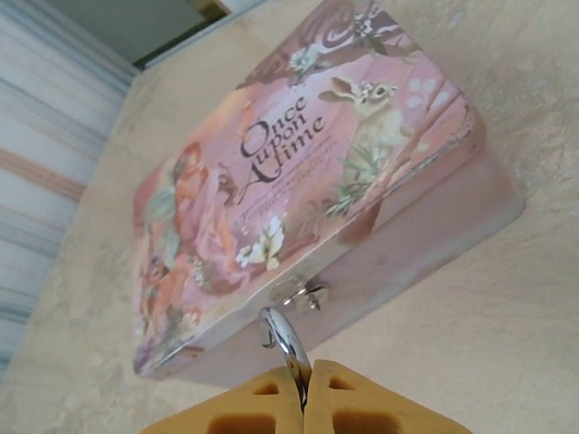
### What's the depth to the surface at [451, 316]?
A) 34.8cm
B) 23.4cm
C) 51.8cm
B

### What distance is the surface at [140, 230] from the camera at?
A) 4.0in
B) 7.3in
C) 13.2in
C

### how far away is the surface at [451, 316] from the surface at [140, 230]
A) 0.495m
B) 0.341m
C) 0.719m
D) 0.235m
D

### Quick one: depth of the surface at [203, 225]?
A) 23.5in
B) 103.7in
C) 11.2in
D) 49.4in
C

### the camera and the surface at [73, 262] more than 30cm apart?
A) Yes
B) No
A

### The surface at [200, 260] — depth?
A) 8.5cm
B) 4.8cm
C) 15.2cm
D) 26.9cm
D

